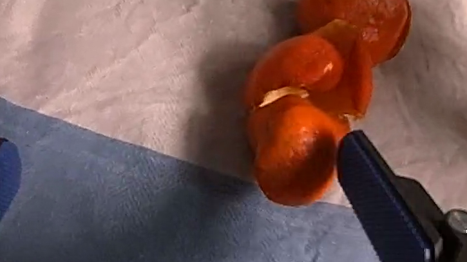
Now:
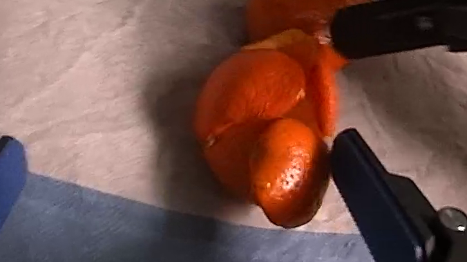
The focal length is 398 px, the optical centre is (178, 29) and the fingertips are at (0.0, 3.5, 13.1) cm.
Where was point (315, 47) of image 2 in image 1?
[357, 43]
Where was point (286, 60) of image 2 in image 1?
[327, 51]
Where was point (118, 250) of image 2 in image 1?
[174, 207]
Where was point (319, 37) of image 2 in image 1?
[361, 34]
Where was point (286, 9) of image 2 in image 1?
[333, 7]
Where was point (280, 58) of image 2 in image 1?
[322, 49]
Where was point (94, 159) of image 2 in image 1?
[158, 126]
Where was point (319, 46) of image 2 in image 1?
[360, 42]
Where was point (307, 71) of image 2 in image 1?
[346, 62]
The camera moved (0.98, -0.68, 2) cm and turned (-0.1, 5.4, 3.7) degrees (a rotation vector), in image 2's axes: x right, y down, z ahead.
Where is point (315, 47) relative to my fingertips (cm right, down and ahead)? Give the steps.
In image 1: (357, 43)
Lens distortion: too large to triangulate
Depth ≈ 13.7 cm
Right of the camera ≈ 4.9 cm
Down from the camera ≈ 0.7 cm
Offset = (right, down, depth) − fingertips = (4.9, 0.7, 13.7) − (0.0, 3.5, 13.1) = (4.9, -2.8, 0.6) cm
Between the fingers? no
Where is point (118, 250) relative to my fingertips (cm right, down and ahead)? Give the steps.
In image 1: (174, 207)
Lens distortion: too large to triangulate
Depth ≈ 11.2 cm
Right of the camera ≈ -1.9 cm
Down from the camera ≈ 7.1 cm
Offset = (right, down, depth) − fingertips = (-1.9, 7.1, 11.2) − (0.0, 3.5, 13.1) = (-1.9, 3.6, -1.9) cm
Between the fingers? no
